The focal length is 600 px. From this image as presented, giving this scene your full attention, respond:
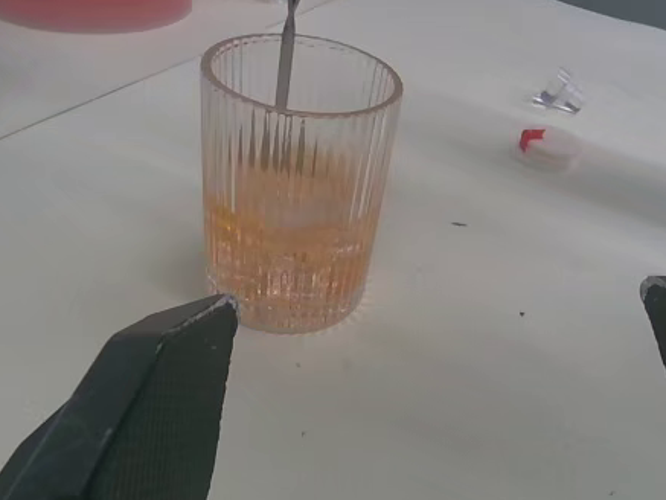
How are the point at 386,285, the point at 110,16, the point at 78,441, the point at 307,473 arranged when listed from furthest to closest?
the point at 110,16 > the point at 386,285 > the point at 307,473 > the point at 78,441

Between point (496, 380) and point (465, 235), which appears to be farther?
point (465, 235)

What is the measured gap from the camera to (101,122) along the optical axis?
35.1cm

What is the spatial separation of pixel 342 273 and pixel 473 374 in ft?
0.210

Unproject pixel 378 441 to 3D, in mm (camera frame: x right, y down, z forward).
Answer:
(16, 65, 204)

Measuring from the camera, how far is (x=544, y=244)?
30.3 cm

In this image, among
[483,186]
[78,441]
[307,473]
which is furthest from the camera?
[483,186]

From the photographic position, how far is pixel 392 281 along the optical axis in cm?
27.1

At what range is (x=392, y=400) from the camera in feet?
0.716

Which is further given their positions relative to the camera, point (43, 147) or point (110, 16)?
point (110, 16)

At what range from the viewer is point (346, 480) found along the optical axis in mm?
191

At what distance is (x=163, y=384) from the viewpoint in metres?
0.074

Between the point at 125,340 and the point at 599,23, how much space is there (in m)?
0.696

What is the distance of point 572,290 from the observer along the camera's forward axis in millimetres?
276

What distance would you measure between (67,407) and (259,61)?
18.3 centimetres

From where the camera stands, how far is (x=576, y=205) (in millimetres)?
336

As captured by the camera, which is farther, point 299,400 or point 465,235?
point 465,235

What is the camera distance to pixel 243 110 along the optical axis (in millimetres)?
191

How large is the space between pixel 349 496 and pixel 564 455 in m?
0.077

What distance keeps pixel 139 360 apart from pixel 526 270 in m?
0.242

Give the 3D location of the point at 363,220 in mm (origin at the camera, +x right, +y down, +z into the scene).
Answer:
(11, -11, 220)

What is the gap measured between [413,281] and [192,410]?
19.8 cm

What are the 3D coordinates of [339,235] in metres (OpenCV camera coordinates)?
(0.003, -0.005, 0.217)
